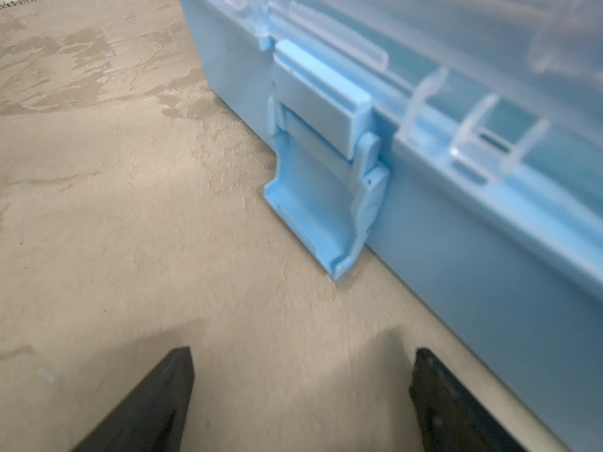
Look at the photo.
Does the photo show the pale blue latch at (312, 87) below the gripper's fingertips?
No.

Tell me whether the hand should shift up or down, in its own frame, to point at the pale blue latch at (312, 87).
Up.

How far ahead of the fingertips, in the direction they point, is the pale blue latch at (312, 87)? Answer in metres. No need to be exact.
0.02 m.

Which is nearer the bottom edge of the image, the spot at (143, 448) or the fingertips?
The spot at (143, 448).

